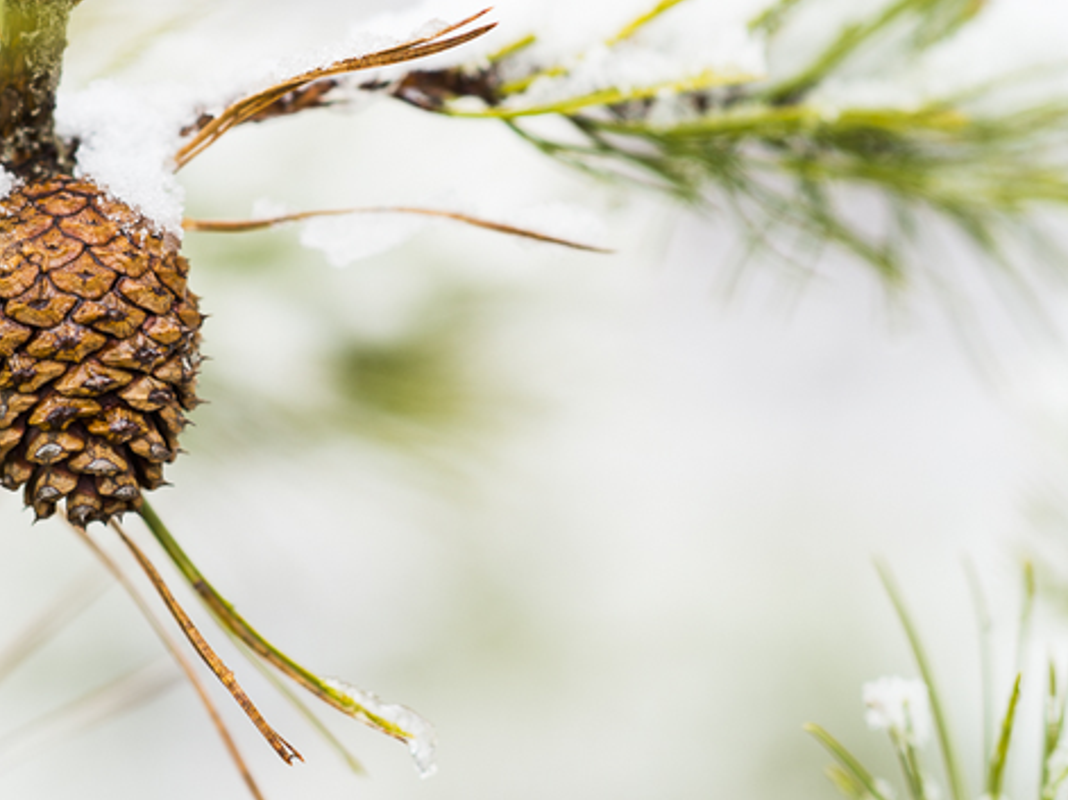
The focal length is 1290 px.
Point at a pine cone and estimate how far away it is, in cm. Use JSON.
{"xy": [66, 345], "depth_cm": 19.8}
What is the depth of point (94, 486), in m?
0.20
